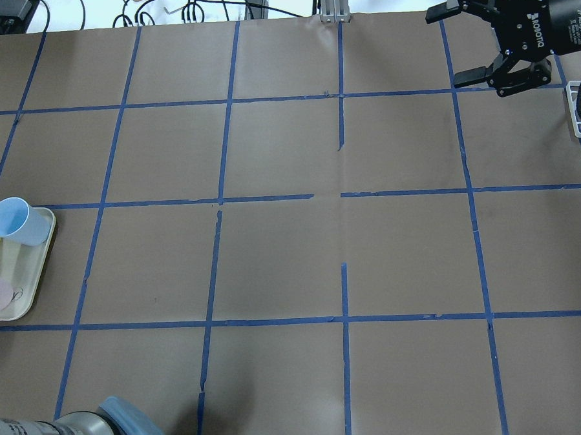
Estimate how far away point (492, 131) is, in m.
0.926
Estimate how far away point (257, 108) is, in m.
0.984
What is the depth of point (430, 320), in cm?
77.5
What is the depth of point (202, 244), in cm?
86.0
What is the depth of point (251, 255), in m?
0.841
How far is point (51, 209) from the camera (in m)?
0.902
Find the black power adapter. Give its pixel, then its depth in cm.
(256, 6), 118.1 cm
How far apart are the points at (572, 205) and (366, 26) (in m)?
0.597
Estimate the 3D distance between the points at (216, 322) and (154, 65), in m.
0.620
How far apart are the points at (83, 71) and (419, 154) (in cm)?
79.7
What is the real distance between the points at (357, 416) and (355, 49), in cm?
76.2
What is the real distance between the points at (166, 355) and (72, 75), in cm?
69.9
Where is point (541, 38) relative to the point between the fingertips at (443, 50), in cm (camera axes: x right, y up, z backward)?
8.7, -0.7, 5.6
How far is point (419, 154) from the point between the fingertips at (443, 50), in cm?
40.4
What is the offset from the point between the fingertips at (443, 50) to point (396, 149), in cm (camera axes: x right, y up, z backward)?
0.3, -6.7, -40.0
